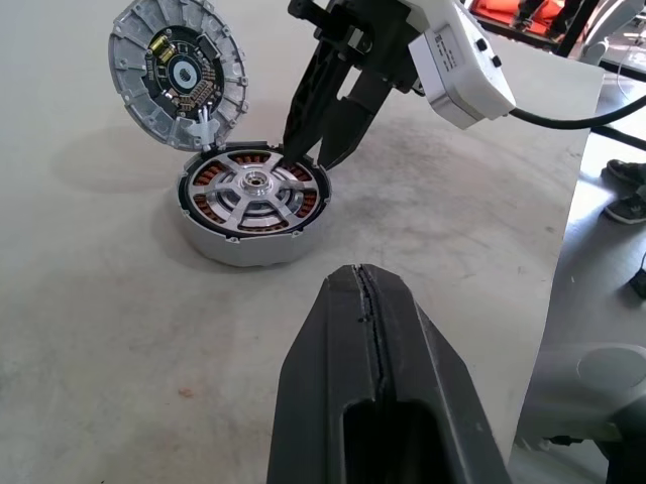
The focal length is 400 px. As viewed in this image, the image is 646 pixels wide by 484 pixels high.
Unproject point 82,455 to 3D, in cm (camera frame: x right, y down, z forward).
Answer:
(-9.8, 8.5, 15.6)

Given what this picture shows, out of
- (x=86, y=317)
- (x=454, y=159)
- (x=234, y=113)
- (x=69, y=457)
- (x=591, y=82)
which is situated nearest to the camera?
(x=69, y=457)

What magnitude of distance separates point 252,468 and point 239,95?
0.21 metres

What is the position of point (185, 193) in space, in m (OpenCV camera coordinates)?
(-0.080, -0.028, 0.224)

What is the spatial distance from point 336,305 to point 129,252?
0.613 ft

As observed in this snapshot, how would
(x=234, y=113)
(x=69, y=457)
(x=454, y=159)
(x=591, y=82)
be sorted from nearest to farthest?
(x=69, y=457), (x=234, y=113), (x=454, y=159), (x=591, y=82)

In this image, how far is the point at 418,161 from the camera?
1.079ft

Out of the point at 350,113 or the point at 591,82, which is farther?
the point at 591,82

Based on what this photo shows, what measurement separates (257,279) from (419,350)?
166 mm

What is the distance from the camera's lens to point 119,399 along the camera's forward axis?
0.563 ft

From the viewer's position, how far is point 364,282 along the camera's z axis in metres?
0.08

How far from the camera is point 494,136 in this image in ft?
1.24

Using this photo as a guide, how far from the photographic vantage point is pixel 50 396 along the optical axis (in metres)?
0.17

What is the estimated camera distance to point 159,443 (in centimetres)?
16.2

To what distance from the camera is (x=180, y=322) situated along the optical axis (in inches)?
7.86

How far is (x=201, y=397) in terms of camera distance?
0.18 m

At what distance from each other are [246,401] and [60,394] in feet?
0.27

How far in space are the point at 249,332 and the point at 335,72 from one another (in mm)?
149

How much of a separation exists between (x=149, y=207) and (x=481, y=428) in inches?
9.37

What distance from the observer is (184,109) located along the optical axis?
0.758 ft

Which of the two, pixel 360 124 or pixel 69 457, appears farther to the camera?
pixel 360 124

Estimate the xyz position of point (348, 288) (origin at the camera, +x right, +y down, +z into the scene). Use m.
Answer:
(0.005, 0.009, 0.079)
